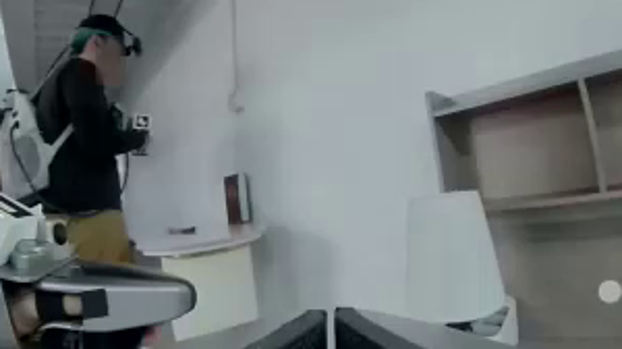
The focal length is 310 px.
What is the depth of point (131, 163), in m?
3.171
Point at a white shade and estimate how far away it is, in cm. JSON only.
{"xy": [453, 275], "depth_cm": 41.0}
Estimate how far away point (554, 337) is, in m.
0.585
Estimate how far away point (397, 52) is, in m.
0.921
